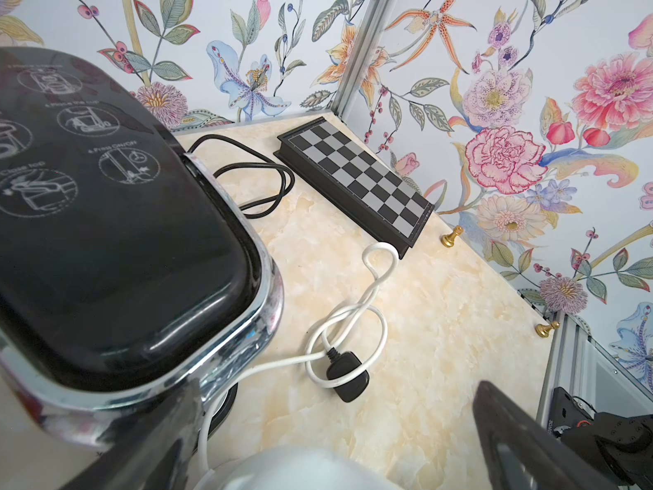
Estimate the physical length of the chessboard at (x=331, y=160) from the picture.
12.4 in
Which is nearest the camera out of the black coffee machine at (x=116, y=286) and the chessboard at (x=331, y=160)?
The black coffee machine
